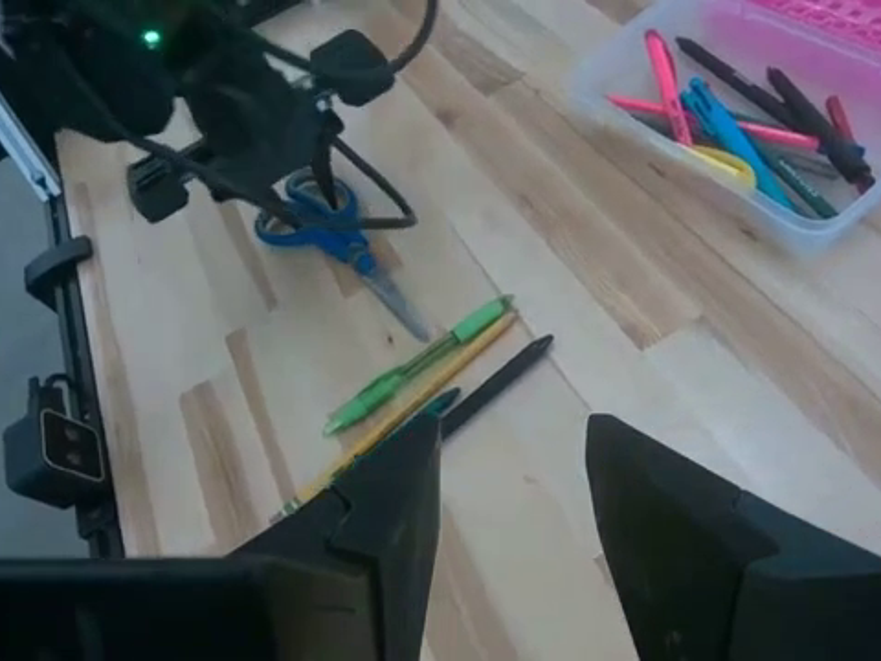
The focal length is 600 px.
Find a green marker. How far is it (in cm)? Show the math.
Position in the image: (393, 379)
Opposite edges: (323, 433), (509, 295)
Size in the image = sqrt((509 - 323)^2 + (433 - 295)^2) = 232 px
Actual size ≈ 14.3 cm
Depth = focal length * actual size / size in the image = 600 * 14.3 / 232 = 37.0 cm
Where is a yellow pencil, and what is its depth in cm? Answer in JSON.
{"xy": [490, 333], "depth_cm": 37.2}
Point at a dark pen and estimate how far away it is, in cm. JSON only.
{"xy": [524, 360], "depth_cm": 35.5}
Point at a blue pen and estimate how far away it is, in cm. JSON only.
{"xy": [707, 109], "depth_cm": 39.5}
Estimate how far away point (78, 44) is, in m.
0.258
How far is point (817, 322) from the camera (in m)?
0.330
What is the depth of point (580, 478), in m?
0.316
